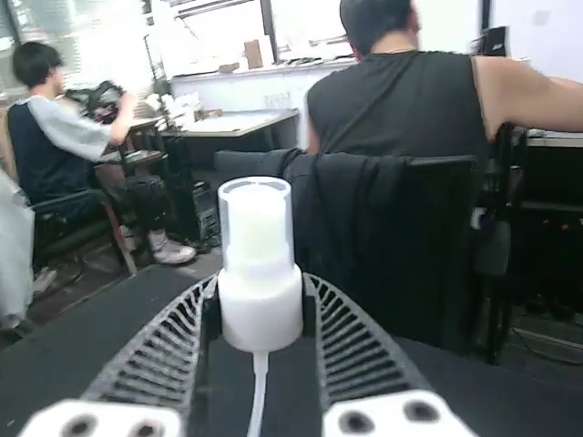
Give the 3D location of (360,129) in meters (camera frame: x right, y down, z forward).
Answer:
(0.137, -0.154, 0.751)

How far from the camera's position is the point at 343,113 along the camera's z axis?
2.530 ft

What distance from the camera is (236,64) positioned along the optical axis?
2710 mm

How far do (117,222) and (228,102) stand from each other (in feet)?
3.87

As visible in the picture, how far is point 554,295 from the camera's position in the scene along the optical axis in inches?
51.42

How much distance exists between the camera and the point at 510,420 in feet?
1.23

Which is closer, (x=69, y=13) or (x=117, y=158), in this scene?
(x=117, y=158)

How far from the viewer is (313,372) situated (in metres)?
0.45

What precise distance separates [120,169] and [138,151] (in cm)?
18.6

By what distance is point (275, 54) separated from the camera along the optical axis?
2.57 metres

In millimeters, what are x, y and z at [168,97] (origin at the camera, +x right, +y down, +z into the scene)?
(-742, -741, 2637)

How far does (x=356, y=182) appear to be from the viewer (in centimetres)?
65.5

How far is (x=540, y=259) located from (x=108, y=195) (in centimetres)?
184.5

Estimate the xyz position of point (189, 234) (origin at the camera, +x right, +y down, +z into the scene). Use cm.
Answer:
(-55.5, 11.8, 237.5)

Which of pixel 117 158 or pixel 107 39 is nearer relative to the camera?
pixel 117 158

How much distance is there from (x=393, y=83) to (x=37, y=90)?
5.260 ft

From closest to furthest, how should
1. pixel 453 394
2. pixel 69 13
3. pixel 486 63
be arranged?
pixel 453 394 → pixel 486 63 → pixel 69 13

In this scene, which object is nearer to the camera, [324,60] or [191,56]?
[324,60]

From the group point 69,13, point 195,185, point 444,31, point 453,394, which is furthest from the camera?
point 69,13

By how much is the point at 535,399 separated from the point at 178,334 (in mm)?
420

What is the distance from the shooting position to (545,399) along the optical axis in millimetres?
390

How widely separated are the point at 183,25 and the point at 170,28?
0.12 metres

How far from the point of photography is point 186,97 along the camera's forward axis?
274.6cm
